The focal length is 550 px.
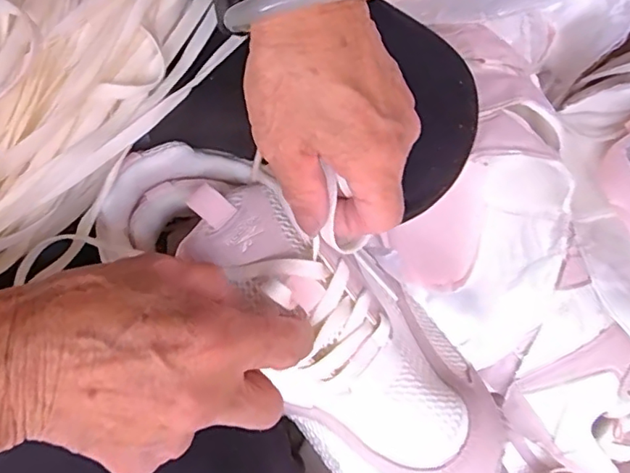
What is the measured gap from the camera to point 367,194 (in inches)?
9.57

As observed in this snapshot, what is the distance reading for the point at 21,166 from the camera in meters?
0.252

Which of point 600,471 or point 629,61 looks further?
point 600,471

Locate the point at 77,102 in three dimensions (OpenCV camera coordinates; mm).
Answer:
(-121, -68, 264)

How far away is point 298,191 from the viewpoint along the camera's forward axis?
0.826 feet

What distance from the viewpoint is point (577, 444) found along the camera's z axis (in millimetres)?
500

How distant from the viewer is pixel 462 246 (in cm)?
46.2

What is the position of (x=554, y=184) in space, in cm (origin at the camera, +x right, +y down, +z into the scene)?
(17.9, -4.3, 44.3)

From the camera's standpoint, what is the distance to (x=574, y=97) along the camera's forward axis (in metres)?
0.482

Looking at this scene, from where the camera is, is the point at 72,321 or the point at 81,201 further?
the point at 81,201

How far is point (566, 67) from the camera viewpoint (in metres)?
0.503

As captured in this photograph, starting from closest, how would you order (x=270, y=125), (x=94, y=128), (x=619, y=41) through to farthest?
(x=270, y=125)
(x=94, y=128)
(x=619, y=41)

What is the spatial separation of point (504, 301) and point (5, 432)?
1.259 feet

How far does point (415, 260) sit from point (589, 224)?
17.2 centimetres

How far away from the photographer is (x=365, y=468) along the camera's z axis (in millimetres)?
316

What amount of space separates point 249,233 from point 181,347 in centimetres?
8.9

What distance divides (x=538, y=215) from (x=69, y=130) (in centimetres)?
35.3

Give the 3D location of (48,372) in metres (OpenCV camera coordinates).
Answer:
(-0.096, 0.048, 0.196)

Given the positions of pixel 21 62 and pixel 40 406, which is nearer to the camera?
pixel 40 406

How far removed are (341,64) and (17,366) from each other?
163 mm

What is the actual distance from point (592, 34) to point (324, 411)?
0.405 meters

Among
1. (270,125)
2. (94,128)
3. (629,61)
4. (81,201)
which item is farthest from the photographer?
(629,61)

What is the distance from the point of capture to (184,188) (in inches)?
12.24
